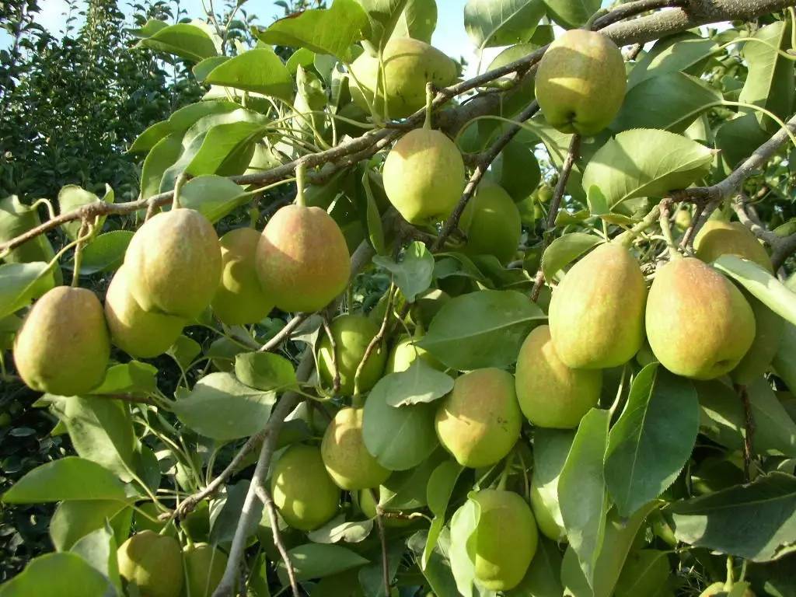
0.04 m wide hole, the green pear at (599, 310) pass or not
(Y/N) N
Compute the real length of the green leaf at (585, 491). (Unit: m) 0.100
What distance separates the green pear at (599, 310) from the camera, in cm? 66.0
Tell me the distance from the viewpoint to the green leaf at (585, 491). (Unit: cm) 66.7
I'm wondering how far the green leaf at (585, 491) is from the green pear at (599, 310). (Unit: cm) 10.3
